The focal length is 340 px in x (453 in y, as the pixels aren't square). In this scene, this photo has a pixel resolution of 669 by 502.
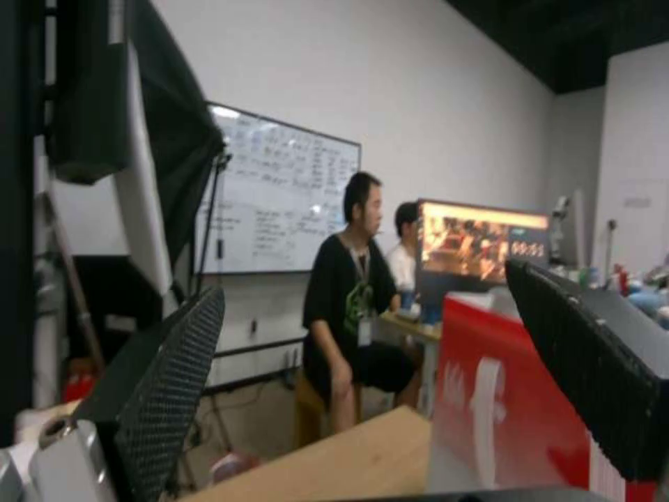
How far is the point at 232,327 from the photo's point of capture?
8.570 ft

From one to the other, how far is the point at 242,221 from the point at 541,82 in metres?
5.333

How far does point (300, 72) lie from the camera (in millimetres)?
2736

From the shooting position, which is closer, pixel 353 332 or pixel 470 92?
pixel 353 332

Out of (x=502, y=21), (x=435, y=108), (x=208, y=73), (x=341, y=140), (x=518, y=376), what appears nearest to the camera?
(x=518, y=376)

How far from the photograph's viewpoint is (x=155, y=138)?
0.961 meters

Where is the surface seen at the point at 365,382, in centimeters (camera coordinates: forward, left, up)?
(187.5, -17.5, -52.1)

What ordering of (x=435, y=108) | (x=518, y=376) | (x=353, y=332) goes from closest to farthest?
1. (x=518, y=376)
2. (x=353, y=332)
3. (x=435, y=108)

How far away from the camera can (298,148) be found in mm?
2660

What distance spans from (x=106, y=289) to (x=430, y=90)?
3368 mm

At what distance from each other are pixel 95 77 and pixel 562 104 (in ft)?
21.438

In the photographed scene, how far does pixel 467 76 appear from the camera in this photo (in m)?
4.163

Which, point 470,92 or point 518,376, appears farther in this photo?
point 470,92

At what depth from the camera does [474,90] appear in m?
4.281

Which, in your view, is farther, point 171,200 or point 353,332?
point 353,332

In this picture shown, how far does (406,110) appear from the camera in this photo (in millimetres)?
3548

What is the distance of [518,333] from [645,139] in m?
5.757

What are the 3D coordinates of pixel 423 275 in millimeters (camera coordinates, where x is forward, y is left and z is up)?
(1484, -391, -61)

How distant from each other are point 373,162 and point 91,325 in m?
2.484

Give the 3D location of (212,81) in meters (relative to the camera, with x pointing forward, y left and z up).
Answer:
(2.323, 0.836, 0.905)

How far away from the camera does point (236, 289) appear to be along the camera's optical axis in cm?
259.3

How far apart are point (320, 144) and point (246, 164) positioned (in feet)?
2.180

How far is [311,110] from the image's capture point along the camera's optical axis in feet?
9.278
